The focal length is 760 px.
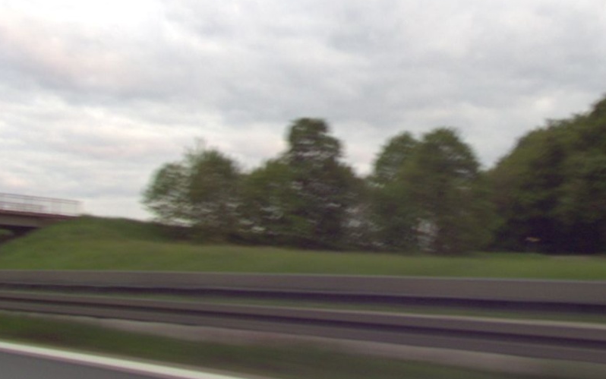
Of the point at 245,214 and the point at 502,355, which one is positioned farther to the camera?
the point at 245,214

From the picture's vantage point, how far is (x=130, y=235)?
6467cm

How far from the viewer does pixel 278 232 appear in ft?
229

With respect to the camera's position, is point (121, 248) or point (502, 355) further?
point (121, 248)

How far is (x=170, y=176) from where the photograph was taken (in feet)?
222

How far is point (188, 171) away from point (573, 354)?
2469 inches

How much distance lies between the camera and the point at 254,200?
222ft

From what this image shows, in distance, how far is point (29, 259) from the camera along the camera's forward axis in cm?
5315

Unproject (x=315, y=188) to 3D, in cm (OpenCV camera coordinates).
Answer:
(141, -4, 7586)

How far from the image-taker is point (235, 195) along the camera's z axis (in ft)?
216

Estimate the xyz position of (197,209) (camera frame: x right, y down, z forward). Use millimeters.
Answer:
(-8901, 1694, 65856)

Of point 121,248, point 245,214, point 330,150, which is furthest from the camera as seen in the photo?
point 330,150

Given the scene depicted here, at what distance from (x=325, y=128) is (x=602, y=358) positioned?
70.3 metres

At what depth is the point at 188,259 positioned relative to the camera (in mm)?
42389

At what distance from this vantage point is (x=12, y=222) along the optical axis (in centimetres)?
6096

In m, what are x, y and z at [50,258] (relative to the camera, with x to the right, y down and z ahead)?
(-16.88, 4.59, 52.25)

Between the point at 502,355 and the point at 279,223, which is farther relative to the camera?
the point at 279,223

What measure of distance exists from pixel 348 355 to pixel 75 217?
57095mm

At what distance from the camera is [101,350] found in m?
12.3

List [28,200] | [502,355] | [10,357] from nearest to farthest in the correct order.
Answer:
[502,355], [10,357], [28,200]

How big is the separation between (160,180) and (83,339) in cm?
5389

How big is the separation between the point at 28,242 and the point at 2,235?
338 inches

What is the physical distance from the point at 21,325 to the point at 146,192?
5144 centimetres
